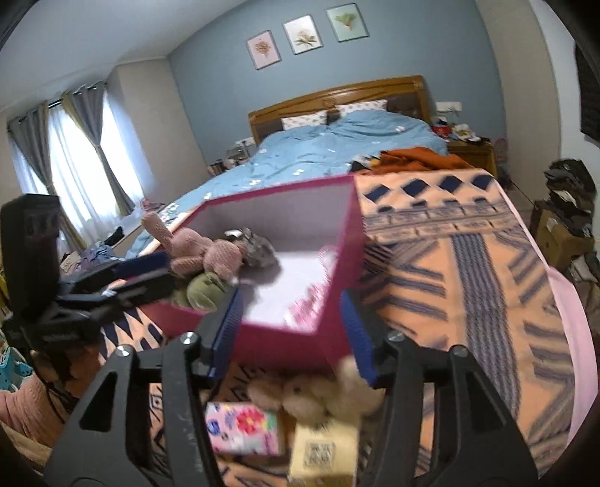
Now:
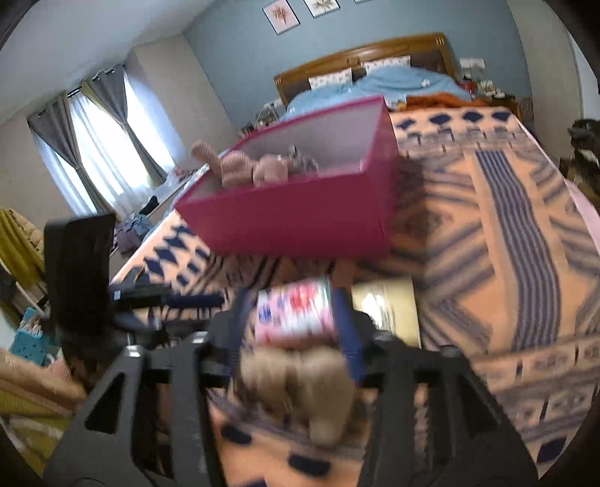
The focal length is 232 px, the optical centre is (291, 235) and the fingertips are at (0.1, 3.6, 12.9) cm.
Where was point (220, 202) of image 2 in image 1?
[168, 308]
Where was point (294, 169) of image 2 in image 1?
[248, 255]
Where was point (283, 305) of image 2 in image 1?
[230, 424]
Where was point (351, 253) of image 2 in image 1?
[302, 368]
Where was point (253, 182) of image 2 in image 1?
[203, 269]
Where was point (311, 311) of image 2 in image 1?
[256, 435]
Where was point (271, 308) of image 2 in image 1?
[219, 424]
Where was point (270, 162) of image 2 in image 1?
[222, 250]
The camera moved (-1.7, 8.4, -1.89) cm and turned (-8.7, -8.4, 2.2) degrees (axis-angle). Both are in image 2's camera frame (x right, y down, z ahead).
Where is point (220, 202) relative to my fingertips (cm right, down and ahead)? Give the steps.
Same point in image 1: (168, 308)
Lens distortion: too large to triangulate
Depth by eye ~ 25.2 cm
Right of the camera ~ -8.0 cm
Down from the camera ~ -3.7 cm
Offset = (right, down, depth) - fingertips = (-8.0, -3.7, 25.2) - (0.1, 3.6, 12.9) = (-8.1, -7.3, 12.3) cm
Between the fingers? no
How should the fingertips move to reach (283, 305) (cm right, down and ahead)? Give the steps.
Same point in image 1: (230, 424)
Lens distortion: too large to triangulate
Depth by eye ~ 19.9 cm
Right of the camera ~ -0.7 cm
Down from the camera ~ 6.3 cm
Offset = (right, down, depth) - fingertips = (-0.7, 6.3, 19.9) - (0.1, 3.6, 12.9) = (-0.8, 2.7, 7.0) cm
Between the fingers? no
